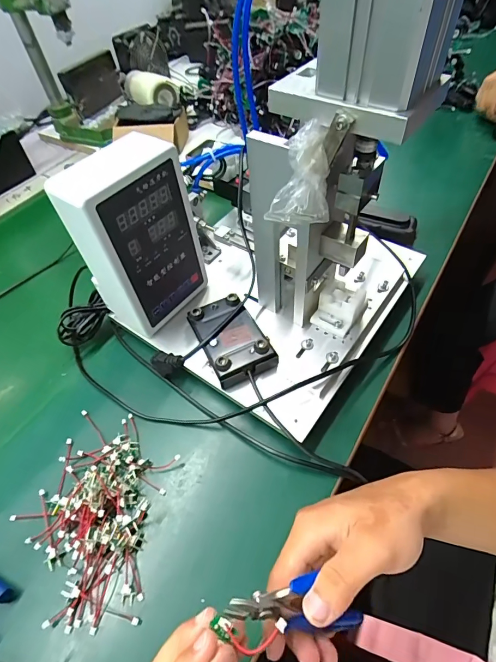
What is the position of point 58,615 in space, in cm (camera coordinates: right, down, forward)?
(-14.8, 22.2, 28.9)

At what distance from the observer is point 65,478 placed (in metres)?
0.353

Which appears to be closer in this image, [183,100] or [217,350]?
[217,350]

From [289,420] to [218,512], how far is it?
11.1 centimetres

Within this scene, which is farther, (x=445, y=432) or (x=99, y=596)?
(x=445, y=432)

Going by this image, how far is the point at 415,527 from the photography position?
238mm

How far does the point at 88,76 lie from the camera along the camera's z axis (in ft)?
2.425

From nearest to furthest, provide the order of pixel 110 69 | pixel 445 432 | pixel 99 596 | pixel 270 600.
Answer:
pixel 270 600
pixel 99 596
pixel 110 69
pixel 445 432

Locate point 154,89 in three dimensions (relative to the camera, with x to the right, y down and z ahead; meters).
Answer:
(-0.192, -0.496, 0.762)

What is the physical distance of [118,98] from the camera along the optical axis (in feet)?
2.629

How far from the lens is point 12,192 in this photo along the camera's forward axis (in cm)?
70.9

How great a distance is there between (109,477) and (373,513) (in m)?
0.229

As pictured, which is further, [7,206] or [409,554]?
[7,206]

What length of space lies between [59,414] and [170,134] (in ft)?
1.748

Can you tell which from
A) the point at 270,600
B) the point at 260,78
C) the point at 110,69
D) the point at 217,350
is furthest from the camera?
the point at 110,69

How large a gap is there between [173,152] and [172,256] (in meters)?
0.103

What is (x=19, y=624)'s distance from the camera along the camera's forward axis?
0.951 feet

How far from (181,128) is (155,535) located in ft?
2.229

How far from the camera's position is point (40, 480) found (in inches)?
14.07

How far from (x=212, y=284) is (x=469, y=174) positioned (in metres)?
0.552

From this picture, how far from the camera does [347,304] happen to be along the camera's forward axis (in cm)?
39.2

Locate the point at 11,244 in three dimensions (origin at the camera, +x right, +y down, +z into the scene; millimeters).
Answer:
(-435, -160, 681)

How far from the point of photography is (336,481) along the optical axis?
0.344m
